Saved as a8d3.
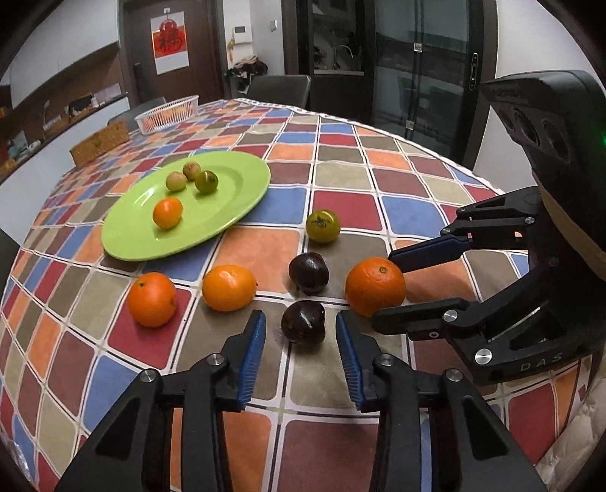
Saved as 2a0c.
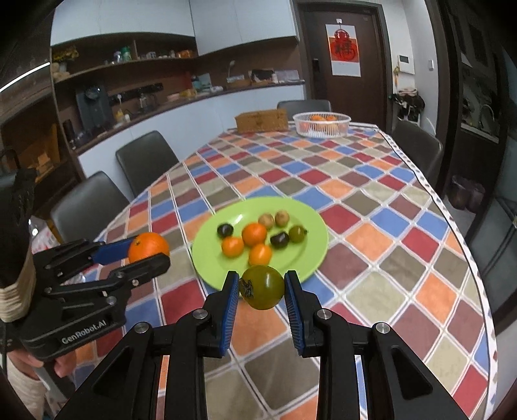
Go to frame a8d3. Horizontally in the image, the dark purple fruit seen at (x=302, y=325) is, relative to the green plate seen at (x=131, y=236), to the right.
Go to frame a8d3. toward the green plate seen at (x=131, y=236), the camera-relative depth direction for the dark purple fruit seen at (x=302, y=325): farther
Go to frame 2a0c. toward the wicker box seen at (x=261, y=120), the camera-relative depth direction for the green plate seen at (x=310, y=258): farther
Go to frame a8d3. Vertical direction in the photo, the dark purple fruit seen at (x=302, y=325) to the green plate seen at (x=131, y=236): up.
